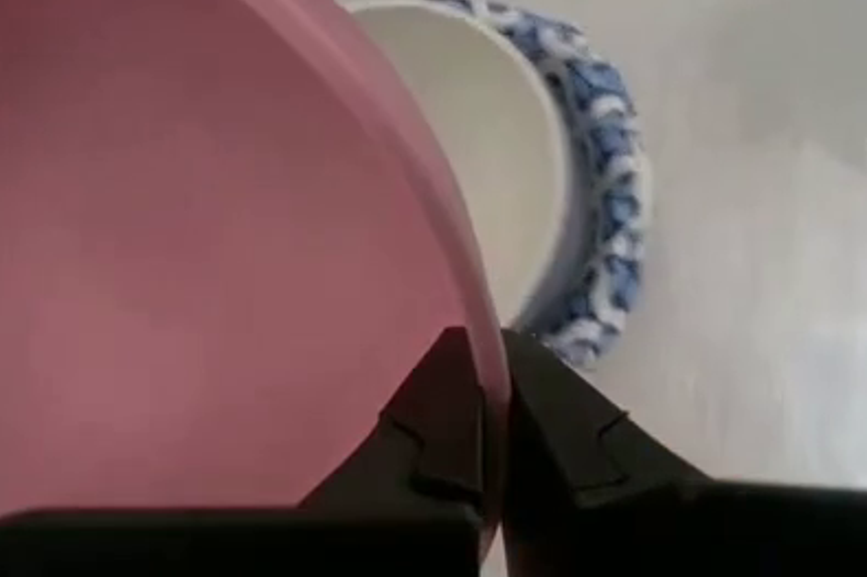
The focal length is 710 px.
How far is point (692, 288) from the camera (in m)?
0.324
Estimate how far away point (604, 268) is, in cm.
27.1
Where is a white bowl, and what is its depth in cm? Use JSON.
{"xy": [466, 49], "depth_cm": 28.0}
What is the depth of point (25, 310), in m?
0.144
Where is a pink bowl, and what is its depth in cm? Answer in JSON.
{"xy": [84, 257], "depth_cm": 14.0}
